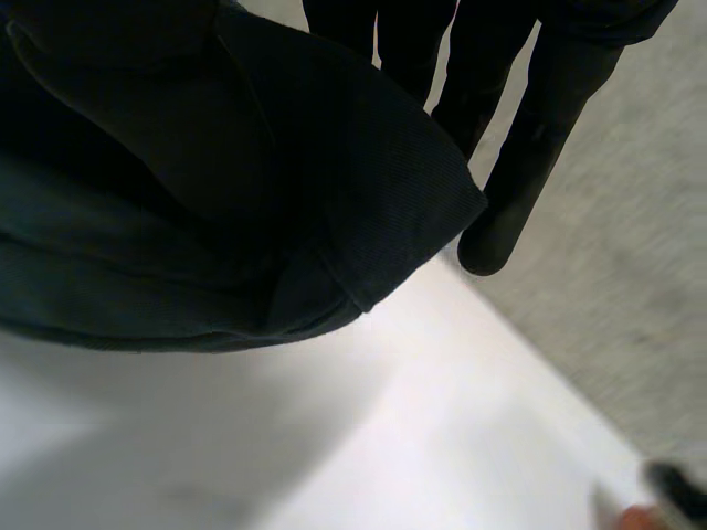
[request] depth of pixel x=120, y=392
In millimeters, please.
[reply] 170
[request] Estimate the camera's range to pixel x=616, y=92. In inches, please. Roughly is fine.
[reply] 20
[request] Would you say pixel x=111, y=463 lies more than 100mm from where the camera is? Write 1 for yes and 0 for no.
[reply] 1
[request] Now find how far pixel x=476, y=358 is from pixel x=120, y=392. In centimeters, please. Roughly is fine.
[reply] 34
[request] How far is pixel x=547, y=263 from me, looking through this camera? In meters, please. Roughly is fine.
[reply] 0.57
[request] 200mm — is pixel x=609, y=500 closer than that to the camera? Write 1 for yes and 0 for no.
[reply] 0
